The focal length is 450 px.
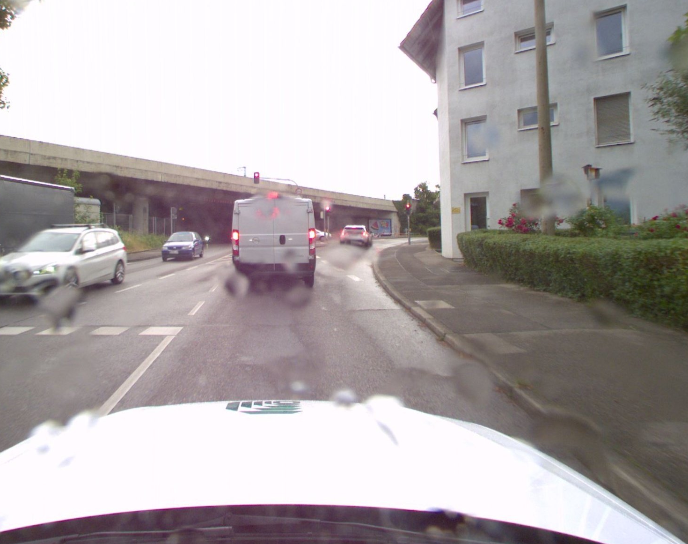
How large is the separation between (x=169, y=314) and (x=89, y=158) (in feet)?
100

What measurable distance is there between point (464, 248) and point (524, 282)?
4.54 m

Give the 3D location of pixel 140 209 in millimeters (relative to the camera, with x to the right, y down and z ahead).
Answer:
(-19166, -5726, 39572)

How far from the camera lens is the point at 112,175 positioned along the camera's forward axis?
34572 mm

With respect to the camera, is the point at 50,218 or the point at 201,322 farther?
the point at 50,218

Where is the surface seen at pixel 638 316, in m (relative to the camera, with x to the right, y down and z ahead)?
(3.83, 0.54, 7.07)

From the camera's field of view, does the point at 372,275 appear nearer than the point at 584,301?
No

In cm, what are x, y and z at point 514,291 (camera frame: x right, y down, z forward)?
(313, 32, 958)

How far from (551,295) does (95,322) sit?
774 centimetres

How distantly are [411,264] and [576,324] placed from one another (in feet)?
31.5

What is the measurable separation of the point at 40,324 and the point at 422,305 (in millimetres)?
6398

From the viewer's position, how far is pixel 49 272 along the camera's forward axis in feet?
29.6

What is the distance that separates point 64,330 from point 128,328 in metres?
0.92

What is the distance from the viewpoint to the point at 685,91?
742 centimetres

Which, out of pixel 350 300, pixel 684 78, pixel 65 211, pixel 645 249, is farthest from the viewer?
pixel 65 211

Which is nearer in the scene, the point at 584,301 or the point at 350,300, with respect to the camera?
the point at 584,301

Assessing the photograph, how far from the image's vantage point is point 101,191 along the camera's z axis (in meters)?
37.4

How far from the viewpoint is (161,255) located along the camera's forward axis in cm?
2500

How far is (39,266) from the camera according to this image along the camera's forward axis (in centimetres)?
898

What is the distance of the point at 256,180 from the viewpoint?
39.7 meters

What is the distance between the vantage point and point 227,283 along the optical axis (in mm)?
10834

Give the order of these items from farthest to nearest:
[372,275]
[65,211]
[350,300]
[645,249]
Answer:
[65,211] → [372,275] → [350,300] → [645,249]

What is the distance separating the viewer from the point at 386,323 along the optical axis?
737 centimetres
